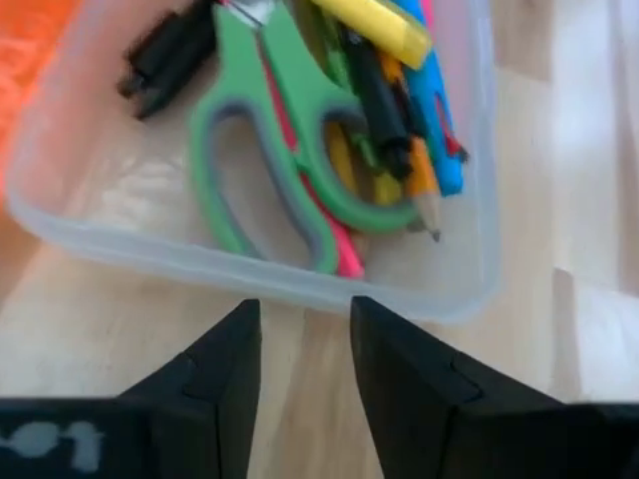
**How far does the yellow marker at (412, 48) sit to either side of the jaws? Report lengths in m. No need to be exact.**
right by 0.03m

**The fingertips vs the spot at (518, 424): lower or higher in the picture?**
higher

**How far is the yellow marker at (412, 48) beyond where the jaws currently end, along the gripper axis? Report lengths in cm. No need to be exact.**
5cm

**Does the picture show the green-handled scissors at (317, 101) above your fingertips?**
yes

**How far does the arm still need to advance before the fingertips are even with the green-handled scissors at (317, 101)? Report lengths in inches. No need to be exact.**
2in

